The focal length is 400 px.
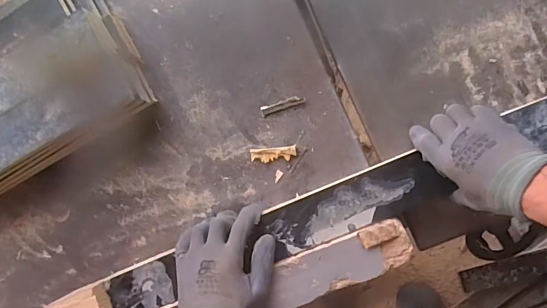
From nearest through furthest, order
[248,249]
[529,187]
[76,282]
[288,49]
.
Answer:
1. [529,187]
2. [248,249]
3. [288,49]
4. [76,282]

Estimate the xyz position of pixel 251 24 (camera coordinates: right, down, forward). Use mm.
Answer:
(-31, -178, 547)

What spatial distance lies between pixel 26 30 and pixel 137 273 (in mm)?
359

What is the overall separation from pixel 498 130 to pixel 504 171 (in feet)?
0.15

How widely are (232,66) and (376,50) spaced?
0.644 ft

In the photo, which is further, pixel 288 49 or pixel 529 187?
pixel 288 49

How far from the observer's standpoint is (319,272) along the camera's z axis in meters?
0.49

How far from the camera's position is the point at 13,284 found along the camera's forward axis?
628 mm

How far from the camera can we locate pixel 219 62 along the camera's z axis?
1.843 ft

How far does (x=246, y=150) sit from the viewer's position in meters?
0.56

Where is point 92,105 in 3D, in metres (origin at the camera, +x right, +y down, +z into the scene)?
(-0.238, -0.063, 0.525)

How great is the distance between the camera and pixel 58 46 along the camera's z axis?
0.51m

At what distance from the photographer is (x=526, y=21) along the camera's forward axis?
51.2 centimetres

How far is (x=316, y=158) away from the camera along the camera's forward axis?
0.55 metres

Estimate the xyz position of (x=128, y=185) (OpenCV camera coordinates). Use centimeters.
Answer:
(-21.5, 4.7, 59.2)

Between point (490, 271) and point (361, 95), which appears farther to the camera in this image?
point (490, 271)

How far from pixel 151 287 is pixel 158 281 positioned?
0.01 meters

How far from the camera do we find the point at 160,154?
0.58 m

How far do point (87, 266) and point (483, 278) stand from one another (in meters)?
1.01

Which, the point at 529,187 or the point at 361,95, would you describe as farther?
the point at 361,95

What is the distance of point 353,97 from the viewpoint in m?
0.54

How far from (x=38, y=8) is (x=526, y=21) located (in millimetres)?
643

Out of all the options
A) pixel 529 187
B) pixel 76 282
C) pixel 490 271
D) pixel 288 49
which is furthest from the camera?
pixel 490 271
